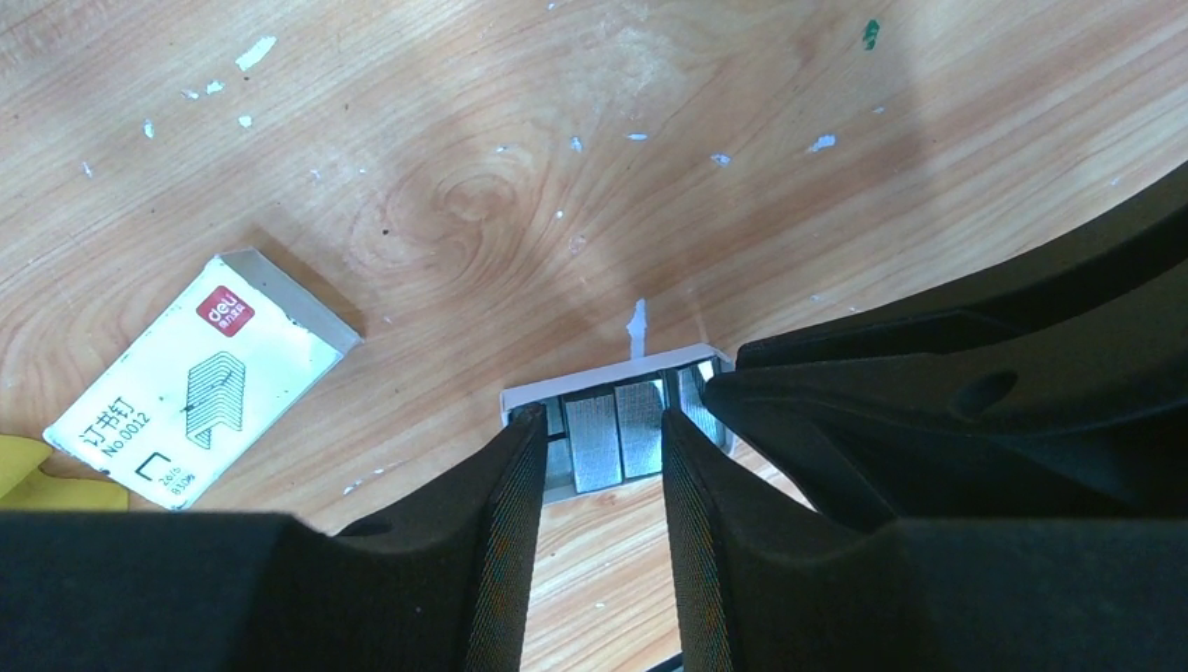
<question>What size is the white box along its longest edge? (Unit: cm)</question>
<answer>Roughly 5.7 centimeters</answer>
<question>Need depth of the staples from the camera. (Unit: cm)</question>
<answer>Roughly 15.2 centimeters</answer>
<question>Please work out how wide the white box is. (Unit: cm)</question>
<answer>Roughly 3.1 centimeters</answer>
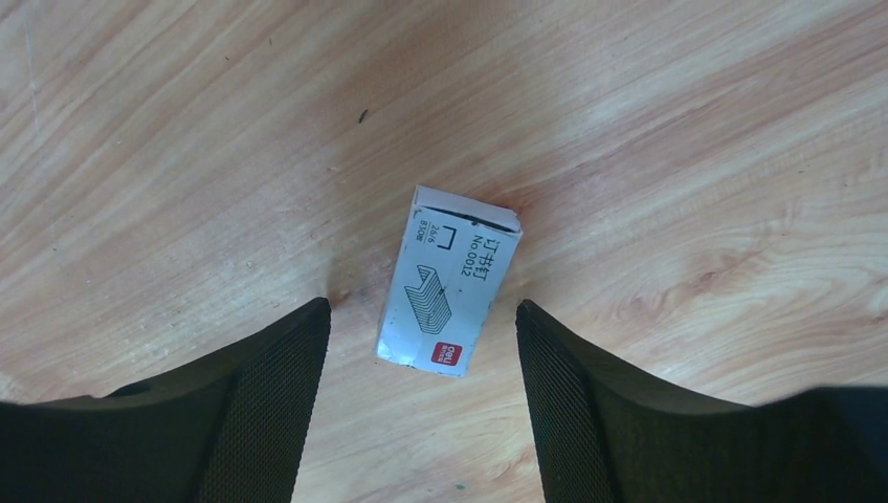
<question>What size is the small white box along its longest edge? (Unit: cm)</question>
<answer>Roughly 5.6 centimeters</answer>
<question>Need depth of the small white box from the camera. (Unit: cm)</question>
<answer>Roughly 13.0 centimeters</answer>
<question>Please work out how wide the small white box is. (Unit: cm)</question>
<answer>Roughly 3.0 centimeters</answer>
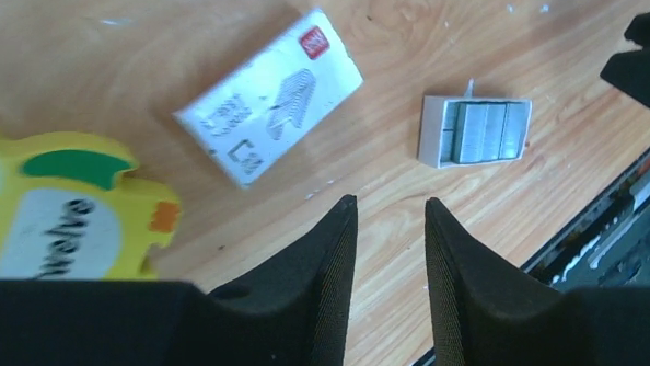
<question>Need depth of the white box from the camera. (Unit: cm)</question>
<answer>Roughly 14.5 centimeters</answer>
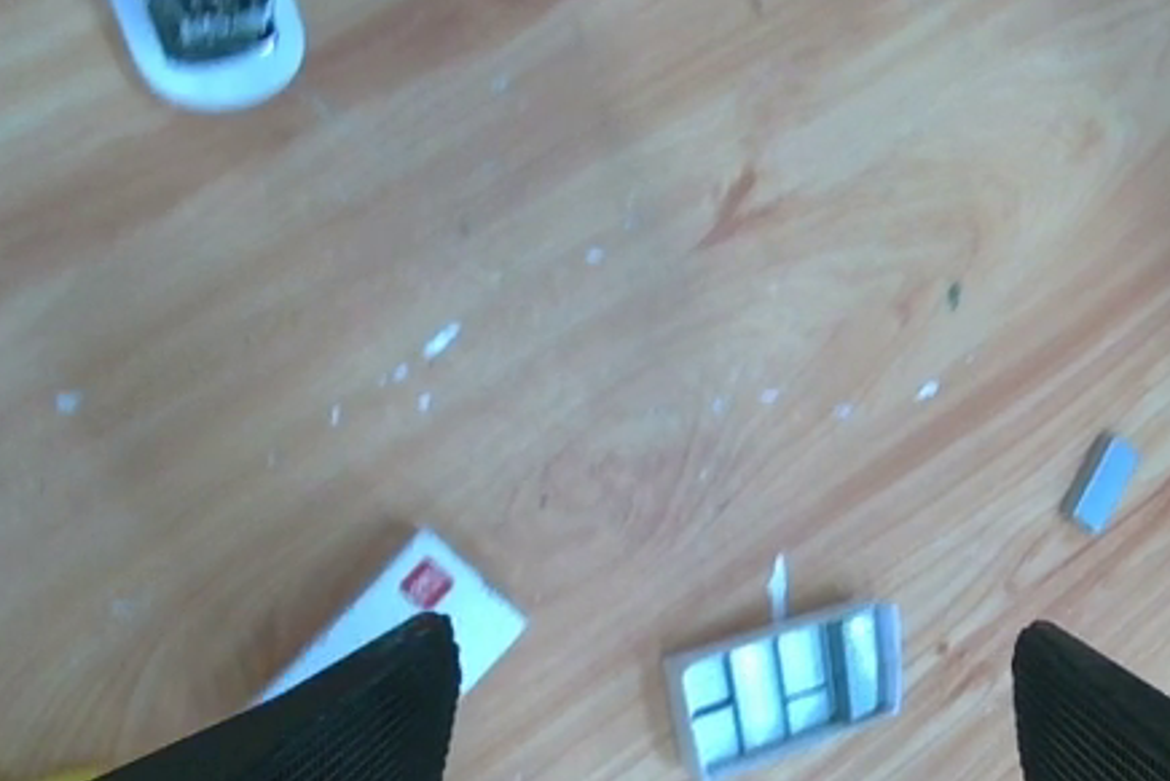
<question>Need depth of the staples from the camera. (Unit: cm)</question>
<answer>Roughly 28.6 centimeters</answer>
